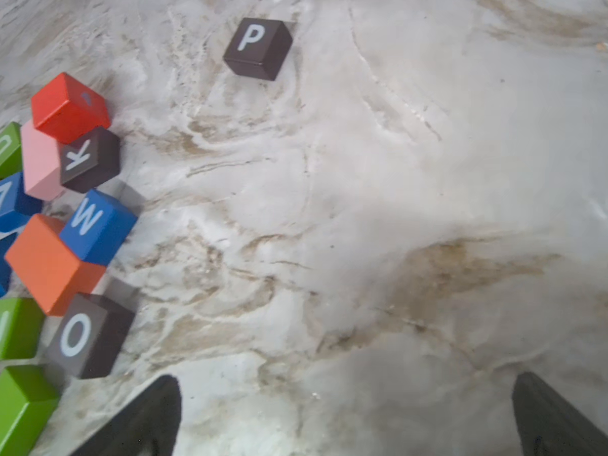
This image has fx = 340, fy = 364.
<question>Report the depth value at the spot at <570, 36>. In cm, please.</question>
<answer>13.2 centimeters.</answer>
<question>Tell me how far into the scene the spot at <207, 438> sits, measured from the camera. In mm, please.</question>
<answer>That's 157 millimeters.</answer>
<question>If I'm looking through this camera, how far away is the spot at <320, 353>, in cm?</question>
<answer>The camera is 14.5 centimeters from the spot at <320, 353>.</answer>
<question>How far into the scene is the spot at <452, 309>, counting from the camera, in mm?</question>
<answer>127 millimeters, roughly.</answer>
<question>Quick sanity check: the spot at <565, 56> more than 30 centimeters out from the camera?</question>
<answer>no</answer>
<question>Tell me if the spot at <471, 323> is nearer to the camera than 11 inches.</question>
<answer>yes</answer>
